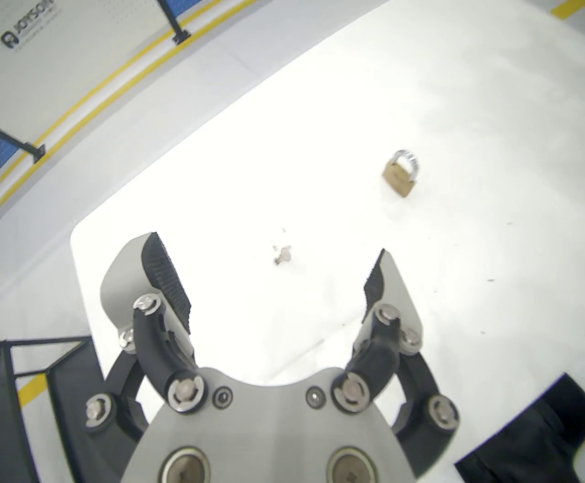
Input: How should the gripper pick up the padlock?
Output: Close the jaws gently around the sides of its brass body and lift it straight up.
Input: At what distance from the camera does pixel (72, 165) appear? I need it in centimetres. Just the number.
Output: 143.6
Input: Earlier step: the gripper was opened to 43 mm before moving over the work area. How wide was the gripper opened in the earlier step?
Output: 43 mm
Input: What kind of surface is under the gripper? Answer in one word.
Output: Table
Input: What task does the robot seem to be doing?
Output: Picking up a small key
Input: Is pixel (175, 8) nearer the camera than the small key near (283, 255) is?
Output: No.
